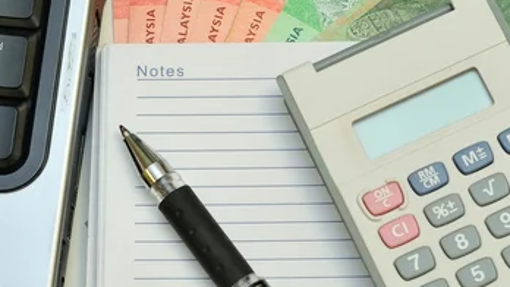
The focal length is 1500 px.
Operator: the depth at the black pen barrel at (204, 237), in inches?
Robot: about 15.6 in
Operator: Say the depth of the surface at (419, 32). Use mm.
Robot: about 406 mm
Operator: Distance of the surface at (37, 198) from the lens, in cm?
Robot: about 36.9 cm
